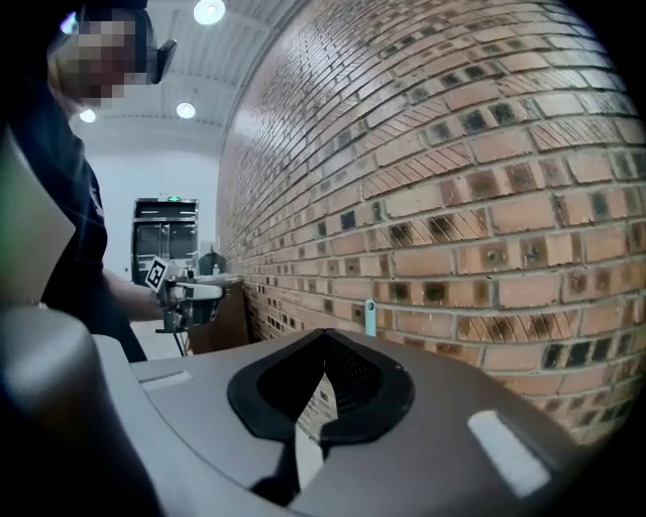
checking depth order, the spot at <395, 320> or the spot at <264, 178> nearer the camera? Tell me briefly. Should be the spot at <395, 320>.
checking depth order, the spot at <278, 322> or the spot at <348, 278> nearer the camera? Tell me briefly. Should be the spot at <348, 278>.
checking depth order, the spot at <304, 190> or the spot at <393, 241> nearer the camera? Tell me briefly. Should be the spot at <393, 241>.
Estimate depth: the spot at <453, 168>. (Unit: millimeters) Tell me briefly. Maybe 201 mm.
